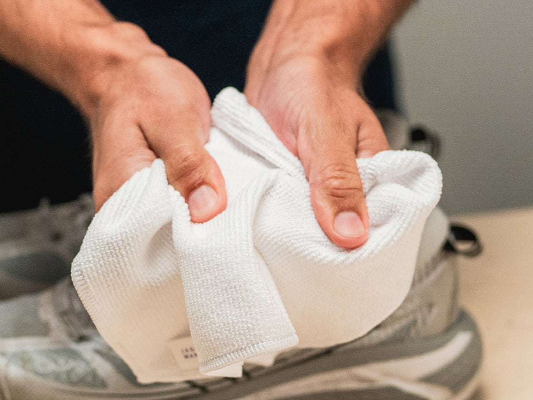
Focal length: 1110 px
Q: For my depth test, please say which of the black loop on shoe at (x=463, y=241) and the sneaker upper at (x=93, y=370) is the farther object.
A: black loop on shoe
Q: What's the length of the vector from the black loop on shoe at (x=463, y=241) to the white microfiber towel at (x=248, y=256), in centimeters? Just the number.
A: 26.0
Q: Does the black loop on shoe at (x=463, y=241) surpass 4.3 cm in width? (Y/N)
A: N.
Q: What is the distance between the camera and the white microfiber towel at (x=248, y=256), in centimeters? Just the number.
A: 47.7
